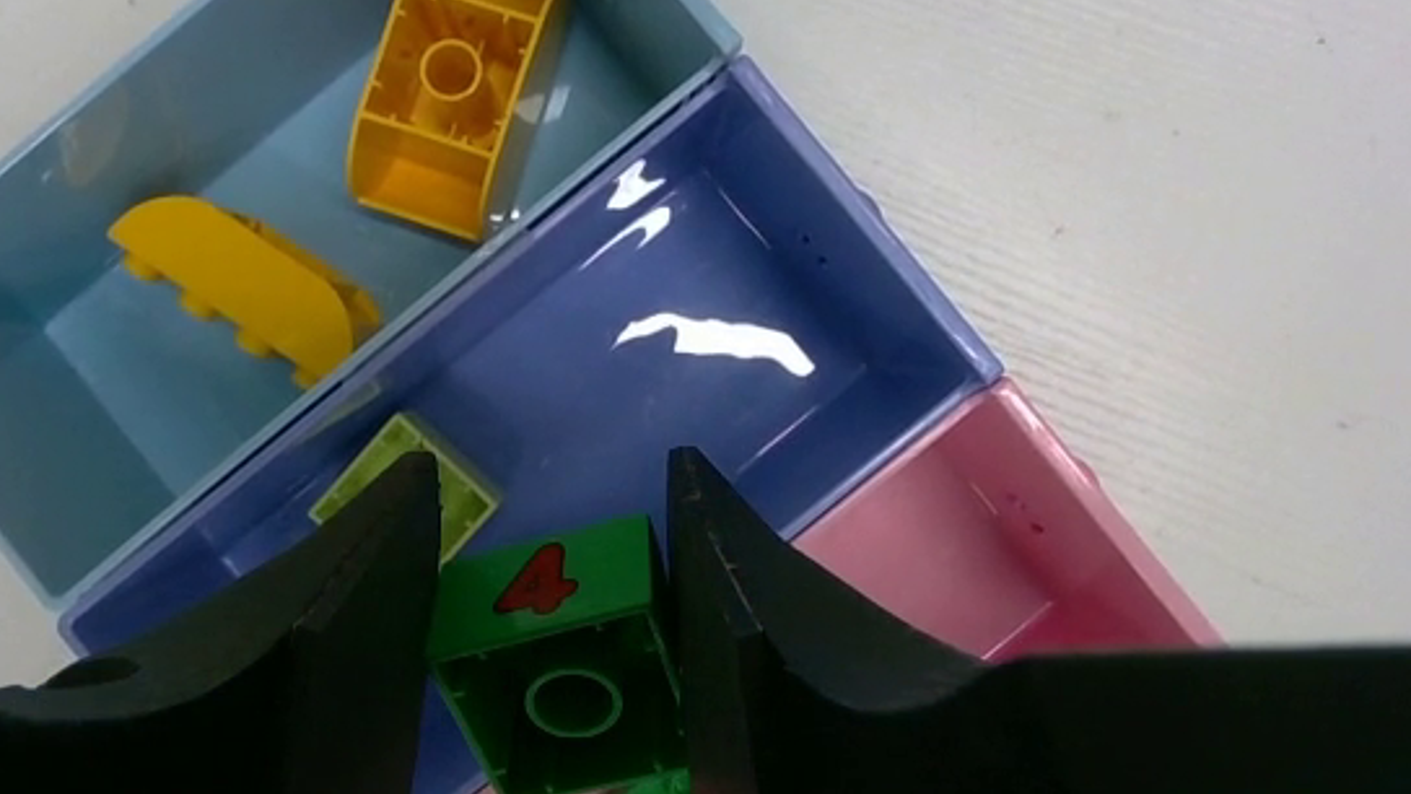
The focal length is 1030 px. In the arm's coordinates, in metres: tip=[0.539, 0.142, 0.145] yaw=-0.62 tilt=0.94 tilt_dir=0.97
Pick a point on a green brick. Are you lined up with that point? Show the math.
Green brick: at (553, 670)
Where the gripper would land if it went straight down: (584, 446)
Error right in the image: about 0.001 m
Error up in the image: about -0.025 m
Image right, in the arm's axes = (cos(yaw), sin(yaw)) = (cos(-0.62), sin(-0.62)) = (0.814, -0.581)
Image up, in the arm's axes = (-sin(yaw), cos(yaw)) = (0.581, 0.814)
Move = error right * image right + error up * image up = 0.001 * (0.814, -0.581) + (-0.025) * (0.581, 0.814) = (-0.014, -0.021) m
Target = tip + move = (0.539, 0.142) + (-0.014, -0.021) = (0.525, 0.121) m
Length of the move = sqrt((-0.014)^2 + (-0.021)^2) = 0.025 m
Lined up (within 0.02 m)? 0.025 >= 0.02, so no
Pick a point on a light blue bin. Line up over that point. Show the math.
Light blue bin: at (76, 408)
Where the gripper would land if it went straight down: (584, 446)
Error right in the image: about -0.122 m
Error up in the image: about 0.010 m
Image right, in the arm's axes = (cos(yaw), sin(yaw)) = (cos(-0.62), sin(-0.62)) = (0.814, -0.581)
Image up, in the arm's axes = (-sin(yaw), cos(yaw)) = (0.581, 0.814)
Move = error right * image right + error up * image up = -0.122 * (0.814, -0.581) + 0.010 * (0.581, 0.814) = (-0.093, 0.079) m
Target = tip + move = (0.539, 0.142) + (-0.093, 0.079) = (0.446, 0.221) m
Length of the move = sqrt((-0.093)^2 + 0.079^2) = 0.122 m
Lined up before moving (within 0.02 m)? 0.122 >= 0.02, so no
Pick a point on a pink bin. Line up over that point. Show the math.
Pink bin: at (986, 538)
Where the gripper would land if it went straight down: (584, 446)
Error right in the image: about 0.099 m
Error up in the image: about -0.024 m
Image right, in the arm's axes = (cos(yaw), sin(yaw)) = (cos(-0.62), sin(-0.62)) = (0.814, -0.581)
Image up, in the arm's axes = (-sin(yaw), cos(yaw)) = (0.581, 0.814)
Move = error right * image right + error up * image up = 0.099 * (0.814, -0.581) + (-0.024) * (0.581, 0.814) = (0.067, -0.077) m
Target = tip + move = (0.539, 0.142) + (0.067, -0.077) = (0.606, 0.065) m
Length of the move = sqrt(0.067^2 + (-0.077)^2) = 0.102 m
Lined up before moving (within 0.02 m)? 0.102 >= 0.02, so no
